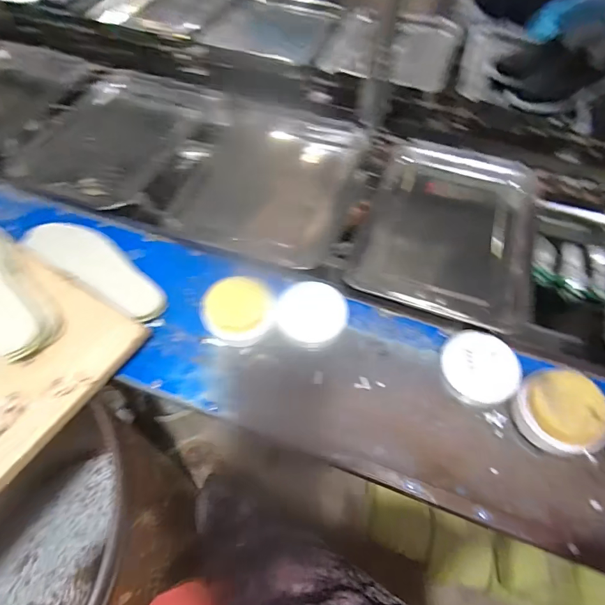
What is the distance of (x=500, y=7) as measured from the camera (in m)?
1.587

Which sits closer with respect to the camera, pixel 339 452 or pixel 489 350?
pixel 339 452

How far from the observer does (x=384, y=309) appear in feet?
1.886

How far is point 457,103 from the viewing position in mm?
850

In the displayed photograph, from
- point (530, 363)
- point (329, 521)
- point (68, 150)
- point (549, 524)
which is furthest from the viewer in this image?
point (329, 521)

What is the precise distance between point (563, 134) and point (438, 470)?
73.7 centimetres

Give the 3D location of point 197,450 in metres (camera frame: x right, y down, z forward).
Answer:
(-0.279, 0.398, 0.975)

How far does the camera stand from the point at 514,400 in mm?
500

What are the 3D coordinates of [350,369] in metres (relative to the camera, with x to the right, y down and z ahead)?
(0.068, 0.099, 0.538)

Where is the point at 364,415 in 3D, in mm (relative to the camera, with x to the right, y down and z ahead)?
(83, 154, 501)

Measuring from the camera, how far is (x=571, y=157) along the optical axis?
2.697 ft

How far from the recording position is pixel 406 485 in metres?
0.445

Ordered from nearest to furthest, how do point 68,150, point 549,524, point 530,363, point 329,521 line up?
point 549,524 → point 530,363 → point 68,150 → point 329,521

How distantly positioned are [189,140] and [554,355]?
76.1 cm

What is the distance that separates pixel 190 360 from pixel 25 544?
0.772m

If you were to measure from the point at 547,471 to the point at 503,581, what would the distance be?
529mm

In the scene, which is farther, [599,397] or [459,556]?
[459,556]

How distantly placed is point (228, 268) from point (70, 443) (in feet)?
2.326

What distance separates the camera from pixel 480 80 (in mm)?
923

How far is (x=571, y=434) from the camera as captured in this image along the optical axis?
0.458 m

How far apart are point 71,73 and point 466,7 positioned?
151.9cm

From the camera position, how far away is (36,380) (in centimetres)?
46.0

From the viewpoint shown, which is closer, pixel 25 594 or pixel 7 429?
pixel 7 429
